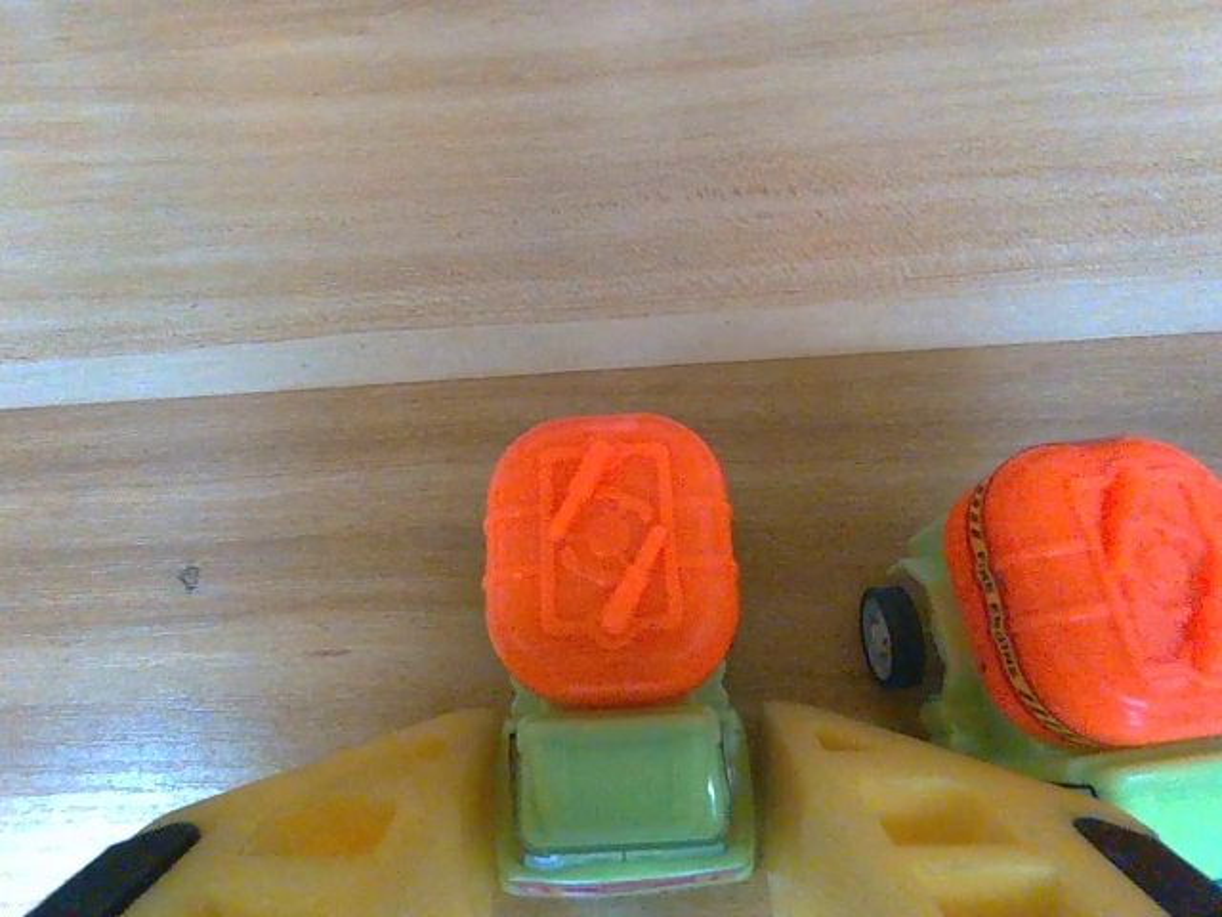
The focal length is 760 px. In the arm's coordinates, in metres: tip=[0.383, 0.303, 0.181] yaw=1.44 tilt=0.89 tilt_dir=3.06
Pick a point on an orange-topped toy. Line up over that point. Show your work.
Orange-topped toy: at (613, 574)
Spot straight below the gripper: (627, 744)
Offset right in the picture ≈ 0.001 m
Offset up in the picture ≈ 0.013 m
Picture right, in the arm's axes = (cos(yaw), sin(yaw)) = (cos(1.44), sin(1.44)) = (0.130, 0.991)
Picture up, in the arm's axes = (-sin(yaw), cos(yaw)) = (-0.991, 0.130)
Move = offset right × picture right + offset up × picture up = 0.001 × (0.130, 0.991) + 0.013 × (-0.991, 0.130) = (-0.013, 0.003) m
Target = tip + move = (0.383, 0.303) + (-0.013, 0.003) = (0.370, 0.306) m
Distance to move = √((-0.013)² + 0.003²) = 0.013 m
Lined up already (within 0.02 m)? 0.013 < 0.02, so yes
